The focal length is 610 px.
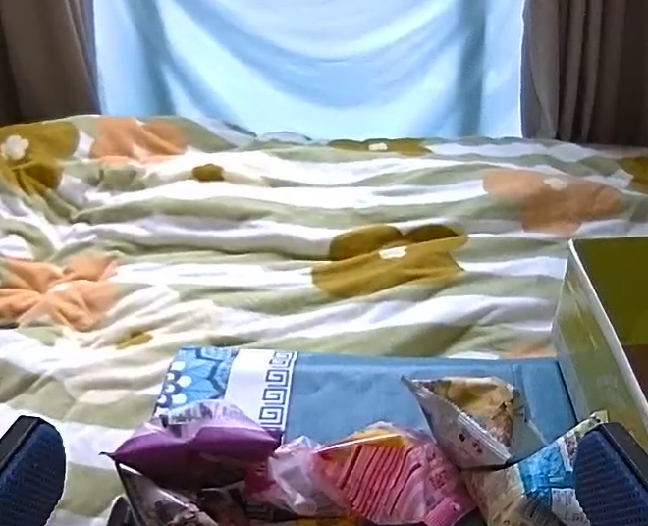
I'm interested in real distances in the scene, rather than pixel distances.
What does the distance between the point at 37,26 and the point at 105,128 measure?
386 millimetres

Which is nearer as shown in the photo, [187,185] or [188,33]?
[187,185]

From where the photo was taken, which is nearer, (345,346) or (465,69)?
(345,346)

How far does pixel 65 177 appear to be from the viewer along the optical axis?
1.27 metres

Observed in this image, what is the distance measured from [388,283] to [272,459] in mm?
614

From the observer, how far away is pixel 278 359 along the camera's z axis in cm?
63.1

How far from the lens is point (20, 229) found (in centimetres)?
114.5

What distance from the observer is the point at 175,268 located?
3.586ft

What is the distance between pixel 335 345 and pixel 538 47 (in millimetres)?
1062

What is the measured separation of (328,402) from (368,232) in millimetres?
603

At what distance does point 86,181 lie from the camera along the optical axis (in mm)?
1283

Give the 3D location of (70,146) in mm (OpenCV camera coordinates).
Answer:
(-598, -273, 1319)

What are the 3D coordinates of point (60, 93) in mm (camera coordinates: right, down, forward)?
(-740, -474, 1537)

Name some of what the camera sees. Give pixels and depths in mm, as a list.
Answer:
- flowered quilt [178,250]: 1142 mm
- pink pack [397,470]: 417 mm
- purple bag [194,443]: 405 mm

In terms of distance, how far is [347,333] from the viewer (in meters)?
0.91

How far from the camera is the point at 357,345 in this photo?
0.89 meters

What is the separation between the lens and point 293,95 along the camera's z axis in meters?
1.73

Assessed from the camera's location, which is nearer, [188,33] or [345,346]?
[345,346]
